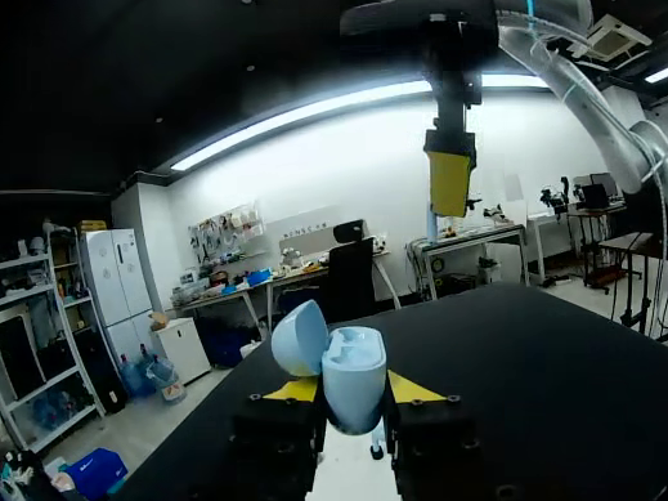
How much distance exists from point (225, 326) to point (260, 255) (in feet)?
3.297

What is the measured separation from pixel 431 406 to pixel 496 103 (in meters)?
3.815

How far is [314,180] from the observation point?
3.159 m

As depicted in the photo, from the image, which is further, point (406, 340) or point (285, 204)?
point (285, 204)

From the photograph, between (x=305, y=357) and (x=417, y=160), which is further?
(x=417, y=160)

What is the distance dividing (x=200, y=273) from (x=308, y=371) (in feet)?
12.645

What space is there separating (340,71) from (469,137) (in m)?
3.170

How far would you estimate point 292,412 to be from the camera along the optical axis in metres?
0.071

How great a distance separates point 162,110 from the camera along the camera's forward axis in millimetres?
2721

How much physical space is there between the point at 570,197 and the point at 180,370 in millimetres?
4921

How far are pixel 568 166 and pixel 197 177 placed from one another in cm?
510.9

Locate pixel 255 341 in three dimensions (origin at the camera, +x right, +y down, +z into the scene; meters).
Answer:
(-0.856, 0.959, 2.712)

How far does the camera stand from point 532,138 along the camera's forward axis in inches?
100.99

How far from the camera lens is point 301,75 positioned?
2.648 meters

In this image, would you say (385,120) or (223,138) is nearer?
(223,138)

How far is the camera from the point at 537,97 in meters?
2.514

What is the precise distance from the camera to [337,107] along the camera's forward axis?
288.2cm

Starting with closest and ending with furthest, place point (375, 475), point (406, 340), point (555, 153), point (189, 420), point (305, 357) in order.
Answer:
point (305, 357)
point (375, 475)
point (189, 420)
point (406, 340)
point (555, 153)

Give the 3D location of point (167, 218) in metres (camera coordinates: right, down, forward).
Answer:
(-2.474, -0.517, 3.488)

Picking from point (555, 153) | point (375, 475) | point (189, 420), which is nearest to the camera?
point (375, 475)

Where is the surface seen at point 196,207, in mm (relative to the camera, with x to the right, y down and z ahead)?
(-1966, -628, 3497)

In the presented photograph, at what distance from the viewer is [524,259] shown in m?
2.022

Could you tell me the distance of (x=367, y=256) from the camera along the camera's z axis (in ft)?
6.914
